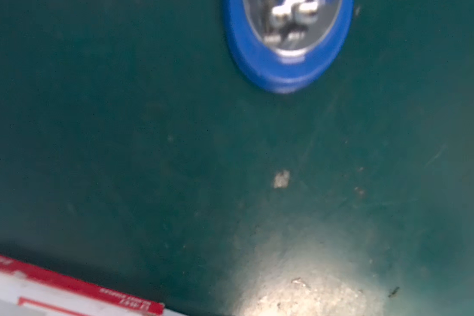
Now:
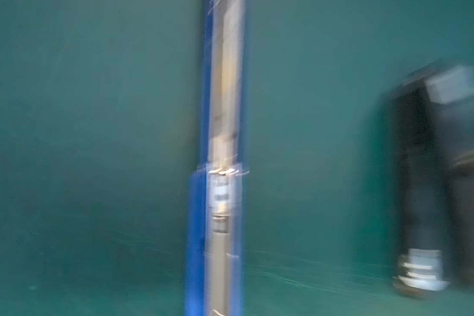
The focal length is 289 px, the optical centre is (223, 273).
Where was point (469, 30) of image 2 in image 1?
out of view
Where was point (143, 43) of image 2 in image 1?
out of view
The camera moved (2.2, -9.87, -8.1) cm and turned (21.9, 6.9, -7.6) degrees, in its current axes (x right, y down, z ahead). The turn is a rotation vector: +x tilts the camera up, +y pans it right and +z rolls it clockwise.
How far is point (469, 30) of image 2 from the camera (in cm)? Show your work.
Same point in image 1: out of view, so can't triangulate
Depth ≈ 23.4 cm
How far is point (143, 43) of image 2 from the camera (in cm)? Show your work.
Same point in image 1: out of view, so can't triangulate
Depth ≈ 19.0 cm
